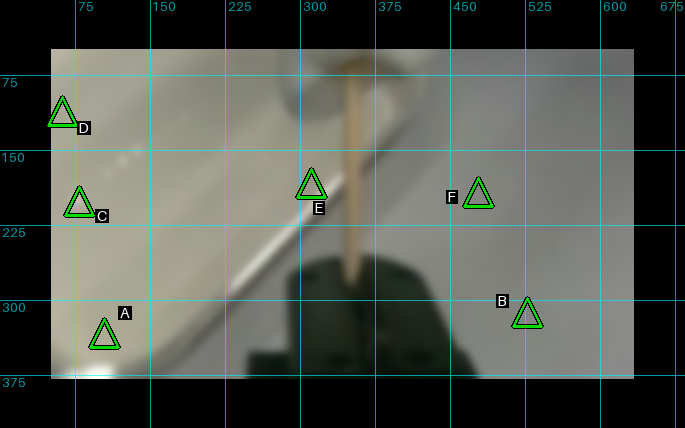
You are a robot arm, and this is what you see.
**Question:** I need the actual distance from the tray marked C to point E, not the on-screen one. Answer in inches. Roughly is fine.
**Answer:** 3 in or so.

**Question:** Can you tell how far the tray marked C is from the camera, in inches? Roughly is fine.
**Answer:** 8 in.

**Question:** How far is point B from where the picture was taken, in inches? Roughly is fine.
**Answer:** Close to 7 in.

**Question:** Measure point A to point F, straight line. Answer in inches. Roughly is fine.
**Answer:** Roughly 5 in in a straight line.

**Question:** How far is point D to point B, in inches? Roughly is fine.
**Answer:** About 7 in.

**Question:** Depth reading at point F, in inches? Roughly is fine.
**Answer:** The camera is 8 in from point F.

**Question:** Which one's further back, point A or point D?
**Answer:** Point D is further.

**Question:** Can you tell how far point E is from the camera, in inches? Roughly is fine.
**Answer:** Approximately 8 in.

